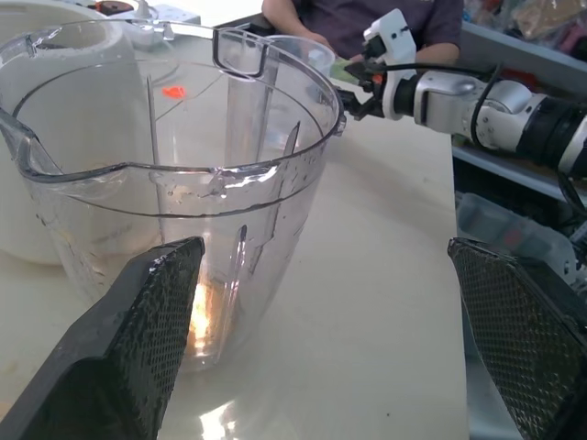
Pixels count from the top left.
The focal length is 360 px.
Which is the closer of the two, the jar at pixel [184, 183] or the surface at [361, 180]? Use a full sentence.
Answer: When the jar at pixel [184, 183] and the surface at [361, 180] are compared by distance to the camera, the closer is the jar at pixel [184, 183].
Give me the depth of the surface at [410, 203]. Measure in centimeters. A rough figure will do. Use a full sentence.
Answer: Seen from the camera, the surface at [410, 203] lies at a depth of 43 centimeters.
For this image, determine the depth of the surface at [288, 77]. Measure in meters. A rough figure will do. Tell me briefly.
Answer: The surface at [288, 77] is at a depth of 0.18 meters.
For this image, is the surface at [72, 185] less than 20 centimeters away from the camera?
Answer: Yes
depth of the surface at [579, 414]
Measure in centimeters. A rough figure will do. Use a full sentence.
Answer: Looking through the camera, the surface at [579, 414] is about 6 centimeters away.
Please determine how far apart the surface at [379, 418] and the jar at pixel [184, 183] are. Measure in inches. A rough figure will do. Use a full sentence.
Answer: The segment joining the surface at [379, 418] and the jar at pixel [184, 183] has a length of 9 inches.
